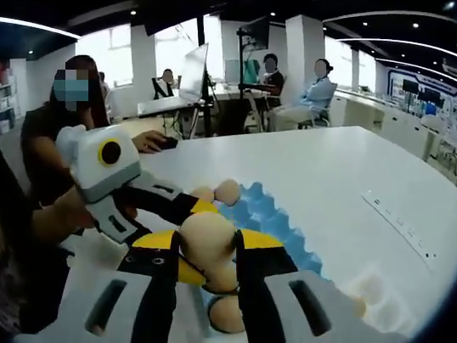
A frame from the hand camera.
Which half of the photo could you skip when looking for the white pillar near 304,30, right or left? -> left
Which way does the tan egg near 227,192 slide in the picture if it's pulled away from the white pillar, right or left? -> left
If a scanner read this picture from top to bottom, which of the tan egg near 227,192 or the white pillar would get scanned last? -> the tan egg
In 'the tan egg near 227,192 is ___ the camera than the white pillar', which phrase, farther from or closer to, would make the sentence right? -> closer to
